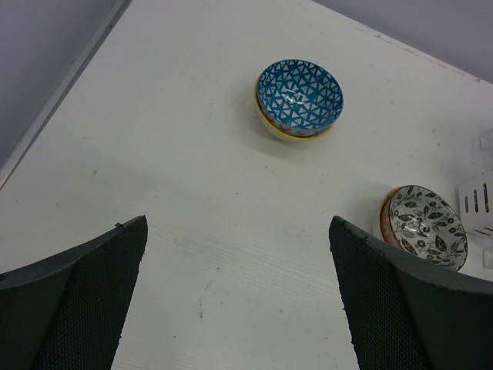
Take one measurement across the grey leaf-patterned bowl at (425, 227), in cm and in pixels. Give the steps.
Real span ≈ 12.1 cm
Edges: (382, 204), (467, 243)
Span in the image = √((467 − 382)² + (243 − 204)²) = 94 px
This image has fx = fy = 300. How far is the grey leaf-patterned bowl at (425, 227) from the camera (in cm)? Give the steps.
Distance = focal length × real span ÷ span in the image = 300 × 12.1 ÷ 94 = 38.6 cm
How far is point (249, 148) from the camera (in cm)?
43.0
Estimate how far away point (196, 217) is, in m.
0.379
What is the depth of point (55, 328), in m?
0.081
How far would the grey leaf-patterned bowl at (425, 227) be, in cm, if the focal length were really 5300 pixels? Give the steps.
Distance = focal length × real span ÷ span in the image = 5300 × 12.1 ÷ 94 = 682.2 cm
